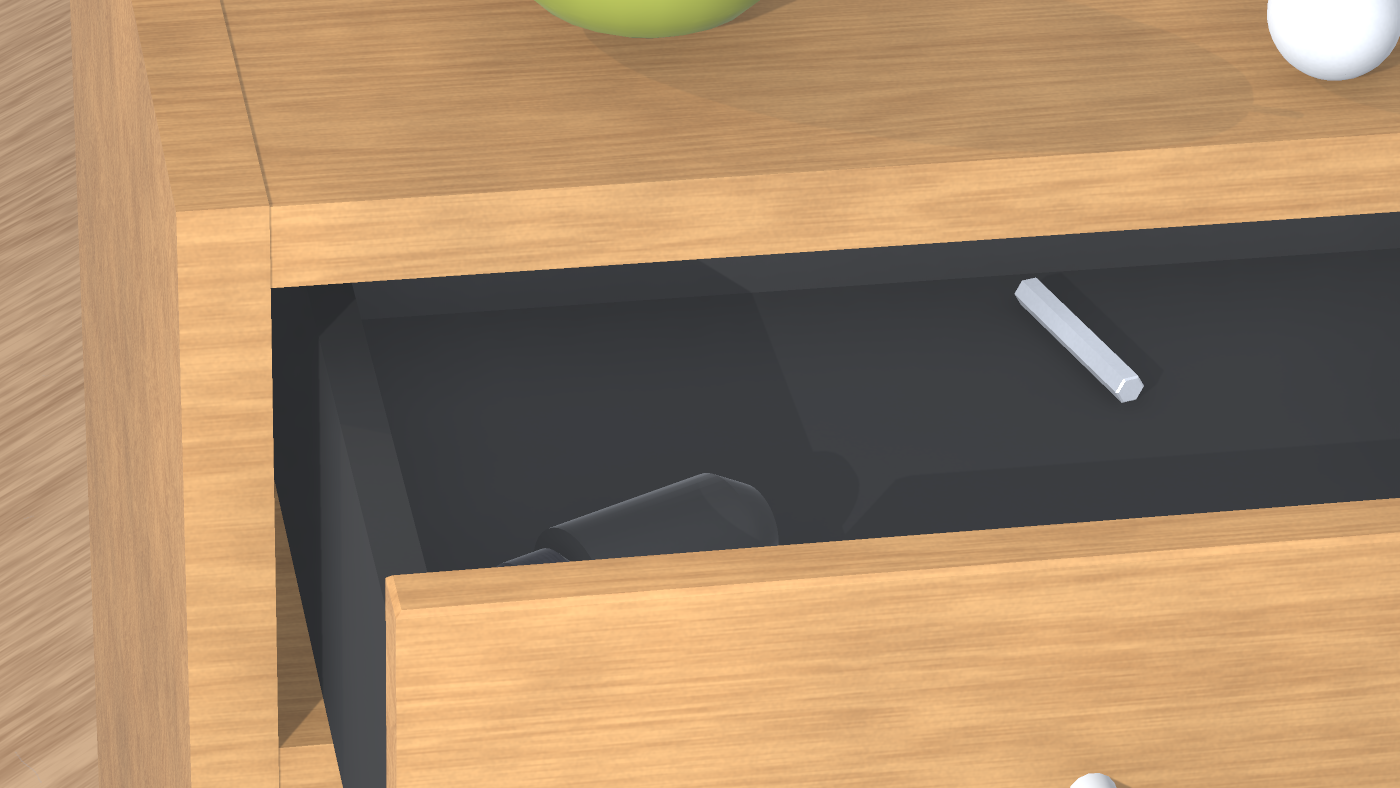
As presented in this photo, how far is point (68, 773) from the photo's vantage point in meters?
2.719

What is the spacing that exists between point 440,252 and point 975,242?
21.1 cm

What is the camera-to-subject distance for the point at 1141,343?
109.7 cm

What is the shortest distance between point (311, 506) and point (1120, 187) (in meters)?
0.156

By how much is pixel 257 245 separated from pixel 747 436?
168 millimetres

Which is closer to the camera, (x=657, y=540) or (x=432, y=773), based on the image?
(x=432, y=773)

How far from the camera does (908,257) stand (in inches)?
43.82

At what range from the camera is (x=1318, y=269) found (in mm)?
1125

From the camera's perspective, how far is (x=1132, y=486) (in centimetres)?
105.0

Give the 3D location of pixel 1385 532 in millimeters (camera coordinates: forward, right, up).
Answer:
(871, 108, -22)

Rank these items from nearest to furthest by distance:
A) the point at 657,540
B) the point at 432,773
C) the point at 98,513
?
the point at 432,773, the point at 657,540, the point at 98,513

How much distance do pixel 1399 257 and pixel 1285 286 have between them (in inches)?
1.10

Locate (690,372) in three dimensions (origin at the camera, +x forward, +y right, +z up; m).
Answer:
(1.083, -0.002, 0.004)

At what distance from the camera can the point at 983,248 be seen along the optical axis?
1.115 metres

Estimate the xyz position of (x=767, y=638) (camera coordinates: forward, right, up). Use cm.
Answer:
(85.8, 1.0, -3.8)

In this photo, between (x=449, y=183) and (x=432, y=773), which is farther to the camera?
(x=449, y=183)

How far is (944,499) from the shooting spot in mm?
1044

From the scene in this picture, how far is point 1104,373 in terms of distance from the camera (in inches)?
42.47

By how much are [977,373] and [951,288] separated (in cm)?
3.4

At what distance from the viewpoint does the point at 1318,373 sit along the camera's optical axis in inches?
42.85

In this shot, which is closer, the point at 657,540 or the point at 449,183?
the point at 449,183

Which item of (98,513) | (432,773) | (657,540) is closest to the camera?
(432,773)

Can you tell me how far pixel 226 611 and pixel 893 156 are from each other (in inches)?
5.50
